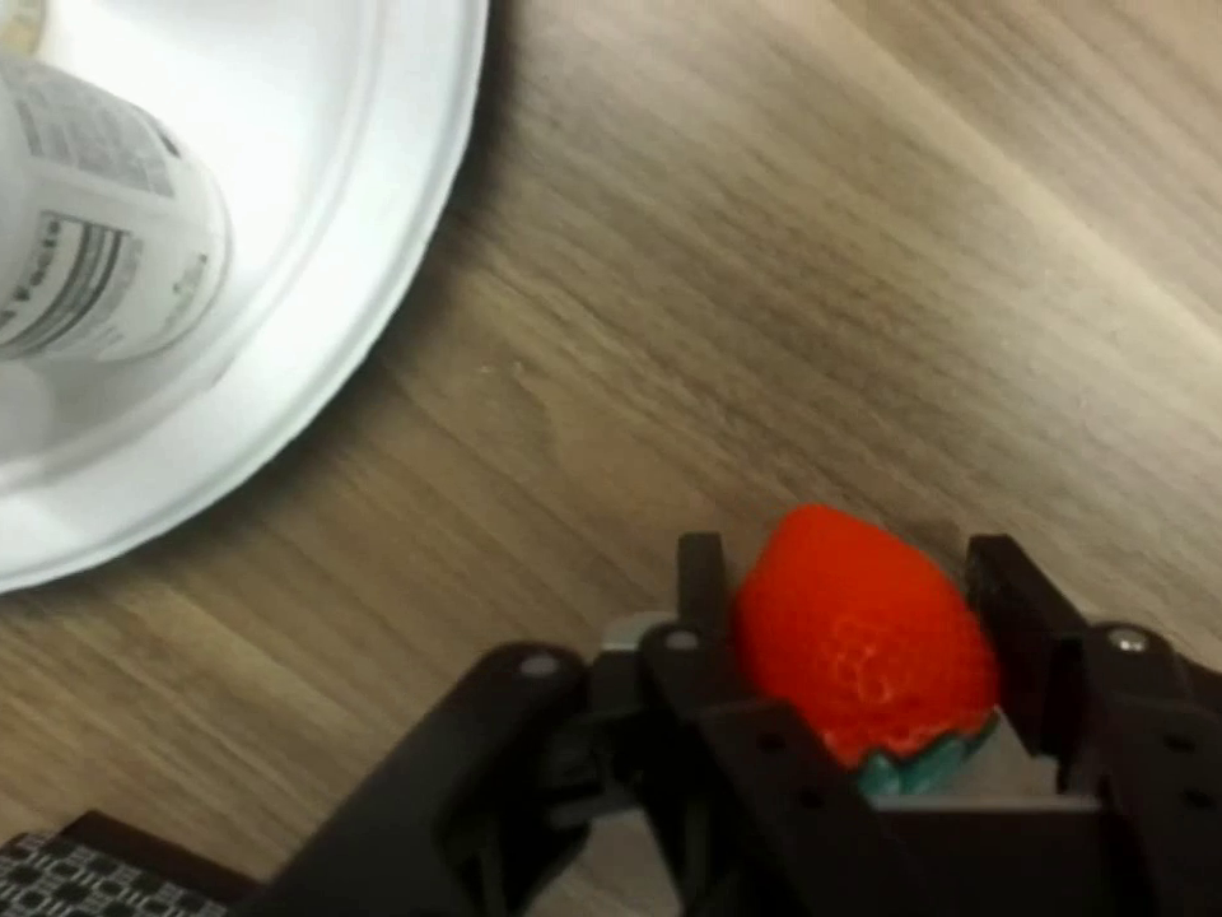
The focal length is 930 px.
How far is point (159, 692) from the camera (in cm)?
18.5
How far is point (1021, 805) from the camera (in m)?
0.10
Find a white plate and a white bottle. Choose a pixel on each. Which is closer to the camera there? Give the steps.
White plate: at (38, 466), depth ≈ 16.6 cm
White bottle: at (43, 220), depth ≈ 12.1 cm
Compare the depths: 12.1 < 16.6
Closer: white bottle
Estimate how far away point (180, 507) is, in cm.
16.1
